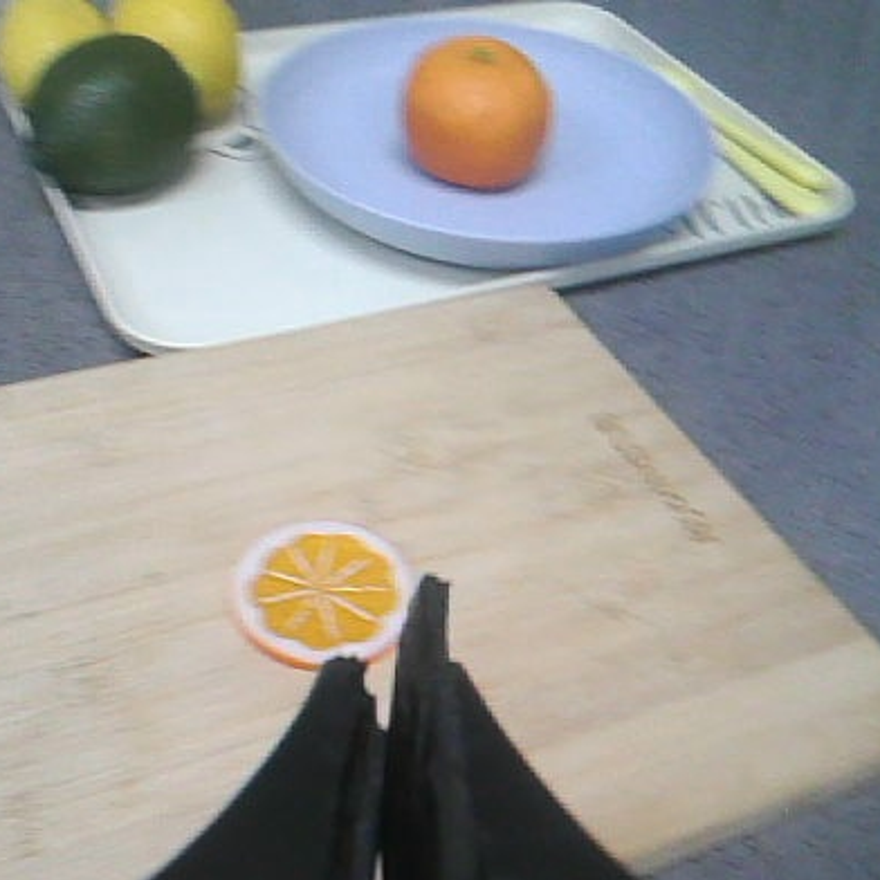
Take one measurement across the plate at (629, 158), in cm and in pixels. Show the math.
True size ~ 21.8 cm
Edge pixels: (259, 99), (704, 187)
Size in pixels = sqrt((704 - 259)**2 + (187 - 99)**2) = 454 px
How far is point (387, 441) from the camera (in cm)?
39.6
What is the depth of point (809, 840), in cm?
30.9
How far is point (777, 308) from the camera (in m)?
0.501
